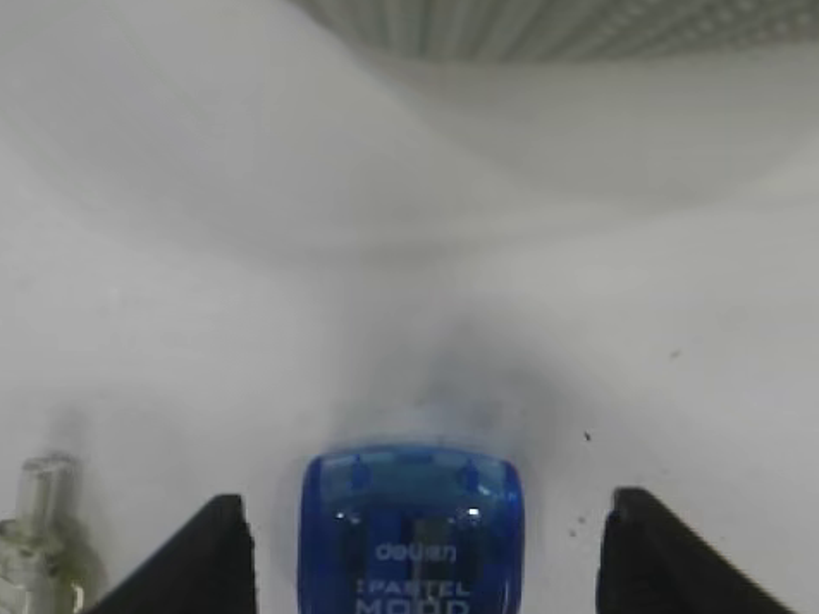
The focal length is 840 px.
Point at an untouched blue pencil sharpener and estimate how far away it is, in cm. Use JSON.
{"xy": [410, 575], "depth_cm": 13.4}
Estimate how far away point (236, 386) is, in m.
0.15
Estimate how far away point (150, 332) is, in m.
0.15
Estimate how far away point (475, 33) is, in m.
0.15
